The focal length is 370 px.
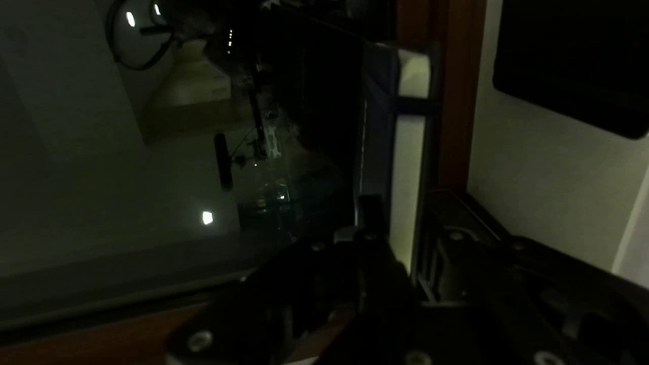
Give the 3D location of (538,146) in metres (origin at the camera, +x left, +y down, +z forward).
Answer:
(-0.136, -0.024, 0.240)

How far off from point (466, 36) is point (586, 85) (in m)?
0.118

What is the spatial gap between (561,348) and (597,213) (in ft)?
0.553

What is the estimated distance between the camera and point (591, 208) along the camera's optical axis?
8.16 inches

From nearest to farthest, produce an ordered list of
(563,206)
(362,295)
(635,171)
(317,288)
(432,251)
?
(362,295) < (317,288) < (432,251) < (635,171) < (563,206)

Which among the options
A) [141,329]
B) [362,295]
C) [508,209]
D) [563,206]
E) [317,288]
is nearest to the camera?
[362,295]

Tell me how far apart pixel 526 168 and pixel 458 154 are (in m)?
0.070

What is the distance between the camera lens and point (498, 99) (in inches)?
10.63

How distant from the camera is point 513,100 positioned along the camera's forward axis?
0.255 m

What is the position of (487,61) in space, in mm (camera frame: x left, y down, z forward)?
(-119, -91, 277)

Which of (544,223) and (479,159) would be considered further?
(479,159)

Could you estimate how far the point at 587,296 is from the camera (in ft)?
0.331

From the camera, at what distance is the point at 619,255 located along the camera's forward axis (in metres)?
0.196

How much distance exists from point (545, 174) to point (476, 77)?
0.315 ft

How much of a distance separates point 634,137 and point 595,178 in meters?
0.045

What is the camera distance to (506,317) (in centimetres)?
8.2

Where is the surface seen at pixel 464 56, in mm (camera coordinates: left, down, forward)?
(-106, -99, 287)

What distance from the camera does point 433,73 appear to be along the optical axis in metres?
0.120

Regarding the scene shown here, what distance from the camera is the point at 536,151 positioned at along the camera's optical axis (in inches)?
9.57

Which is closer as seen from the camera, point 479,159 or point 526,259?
point 526,259

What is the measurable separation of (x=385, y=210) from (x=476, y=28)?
0.204 meters

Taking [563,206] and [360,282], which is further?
[563,206]

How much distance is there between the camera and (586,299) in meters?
0.101
